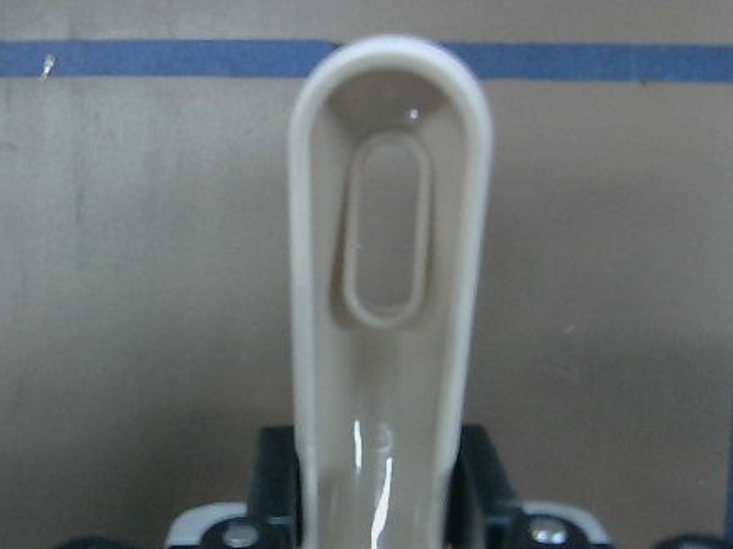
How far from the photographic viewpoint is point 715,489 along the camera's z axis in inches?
8.35

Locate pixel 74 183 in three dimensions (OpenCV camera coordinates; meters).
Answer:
(-0.083, -0.026, 0.215)

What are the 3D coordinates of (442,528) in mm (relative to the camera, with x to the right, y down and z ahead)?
(14, 48, 147)

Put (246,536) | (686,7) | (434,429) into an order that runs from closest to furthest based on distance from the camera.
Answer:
1. (246,536)
2. (434,429)
3. (686,7)

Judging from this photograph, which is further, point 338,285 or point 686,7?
point 686,7

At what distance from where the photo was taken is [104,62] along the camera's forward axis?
21.4 cm

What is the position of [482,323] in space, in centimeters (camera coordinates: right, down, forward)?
(3.1, 1.3, 21.3)

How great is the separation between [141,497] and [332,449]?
8.8cm

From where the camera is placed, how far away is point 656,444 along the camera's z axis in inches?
8.35

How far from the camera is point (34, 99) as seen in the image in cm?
21.5

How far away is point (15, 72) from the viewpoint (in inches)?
8.46

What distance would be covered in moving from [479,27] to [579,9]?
2.6 cm

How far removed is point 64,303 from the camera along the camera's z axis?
0.216 meters

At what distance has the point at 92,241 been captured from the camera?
21.5 centimetres

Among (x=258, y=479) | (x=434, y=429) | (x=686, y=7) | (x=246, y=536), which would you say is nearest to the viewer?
(x=246, y=536)

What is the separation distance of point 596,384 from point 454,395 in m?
0.080

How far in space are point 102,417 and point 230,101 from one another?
0.097m

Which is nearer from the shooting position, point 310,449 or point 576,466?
point 310,449

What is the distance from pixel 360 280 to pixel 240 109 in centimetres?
5.8

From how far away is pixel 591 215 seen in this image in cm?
21.1

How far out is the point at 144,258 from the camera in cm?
21.5

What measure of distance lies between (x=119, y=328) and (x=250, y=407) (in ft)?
0.143

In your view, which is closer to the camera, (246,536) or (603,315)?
(246,536)
